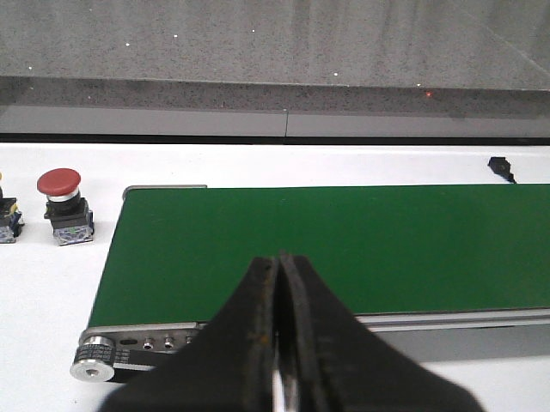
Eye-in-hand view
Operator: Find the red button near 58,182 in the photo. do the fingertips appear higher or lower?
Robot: Lower.
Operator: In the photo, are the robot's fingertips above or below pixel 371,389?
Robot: Above.
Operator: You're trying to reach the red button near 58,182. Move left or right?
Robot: Left.
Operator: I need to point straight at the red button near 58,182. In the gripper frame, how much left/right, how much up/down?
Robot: Left 20.3 cm, down 6.5 cm.
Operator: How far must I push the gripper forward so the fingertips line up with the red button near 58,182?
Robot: 28.8 cm.
